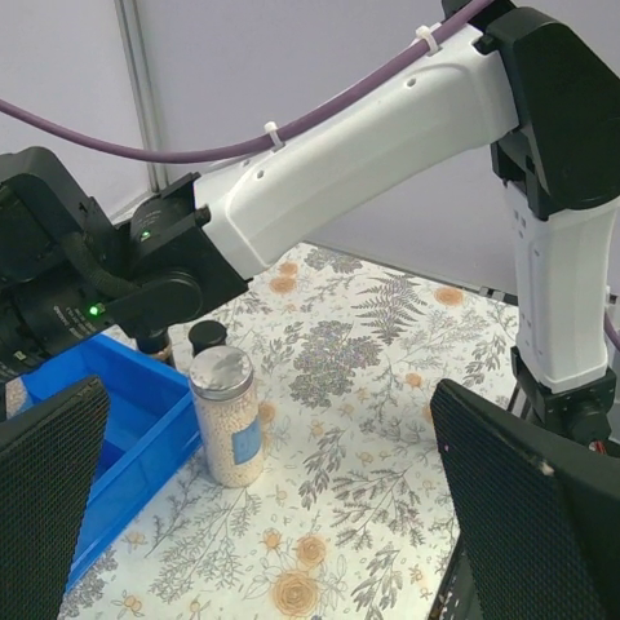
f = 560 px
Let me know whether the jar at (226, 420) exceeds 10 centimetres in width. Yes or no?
No
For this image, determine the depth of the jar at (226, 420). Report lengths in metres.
0.503 metres
